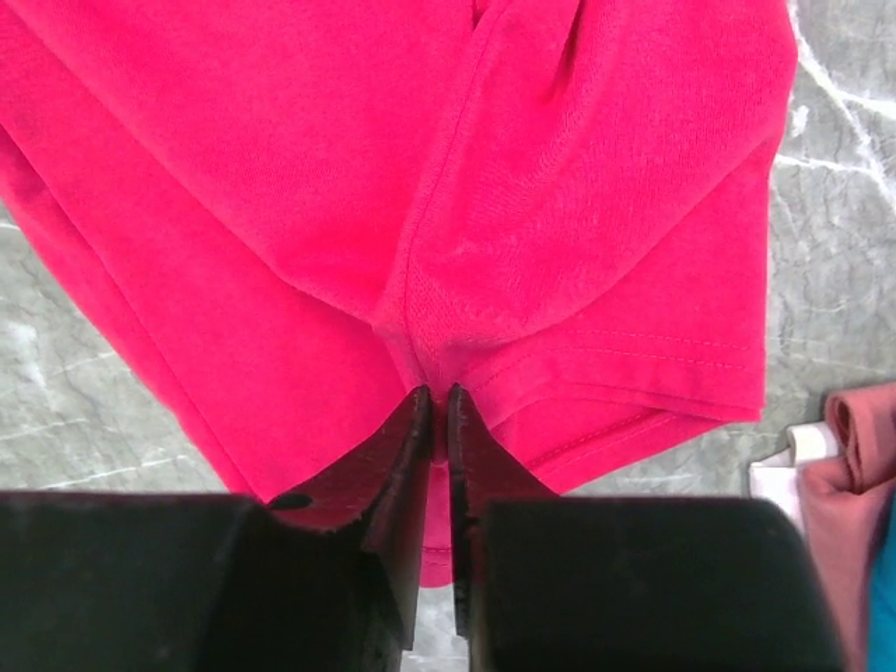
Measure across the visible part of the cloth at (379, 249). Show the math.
True size ≈ 21.8 cm
Edges: (37, 249), (766, 249)
Size in pixels = 766 − 37 = 729 px
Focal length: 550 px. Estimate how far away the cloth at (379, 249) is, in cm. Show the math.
Depth = focal length × true size / size in pixels = 550 × 21.8 / 729 = 16.4 cm
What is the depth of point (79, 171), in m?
0.15
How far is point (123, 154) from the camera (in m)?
0.15
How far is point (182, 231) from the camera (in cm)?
15.9
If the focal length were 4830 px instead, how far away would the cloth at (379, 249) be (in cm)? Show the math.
Depth = focal length × true size / size in pixels = 4830 × 21.8 / 729 = 144.4 cm
